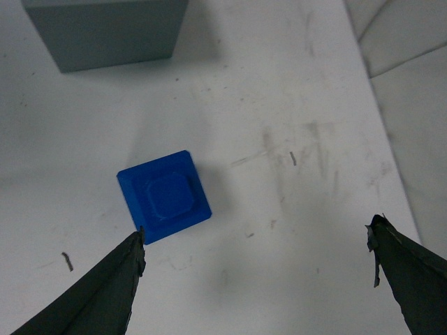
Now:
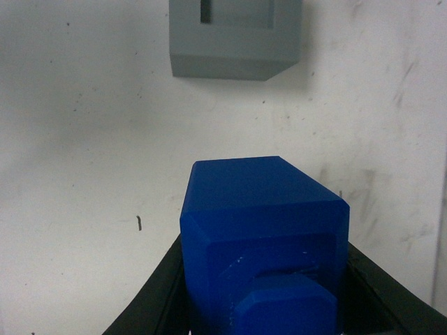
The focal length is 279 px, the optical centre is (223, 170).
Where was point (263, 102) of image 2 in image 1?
[177, 79]
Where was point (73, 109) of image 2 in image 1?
out of view
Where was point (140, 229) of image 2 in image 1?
[71, 270]
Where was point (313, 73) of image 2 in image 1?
[219, 40]
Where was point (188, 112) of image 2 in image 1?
[94, 110]
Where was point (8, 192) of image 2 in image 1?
out of view
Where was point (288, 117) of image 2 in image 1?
[209, 89]
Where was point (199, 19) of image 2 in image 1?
out of view
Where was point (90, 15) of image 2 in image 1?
out of view
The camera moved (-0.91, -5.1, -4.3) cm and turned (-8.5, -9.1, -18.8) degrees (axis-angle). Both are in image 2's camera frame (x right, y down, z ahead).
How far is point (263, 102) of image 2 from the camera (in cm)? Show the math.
In image 1: (177, 79)
Lens distortion: small
Corrected for the turn = (177, 79) rotated by (8.5, 9.1, 18.8) degrees = (260, 28)
Shift in y = 28 − 102 = -74 px
Pixels from centre = 28 − 170 = -142 px
Depth = (focal length × move down − pixels from centre × move ahead) / shift = (279 × (-5.1) − (-142) × (-4.3)) / (-74) = (-1422.9 − 610.6) / (-74) = -2033.5 / (-74) = 27.5 cm
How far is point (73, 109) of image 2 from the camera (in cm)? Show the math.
In image 1: out of view, so can't triangulate
Depth by eye ≈ 24.6 cm
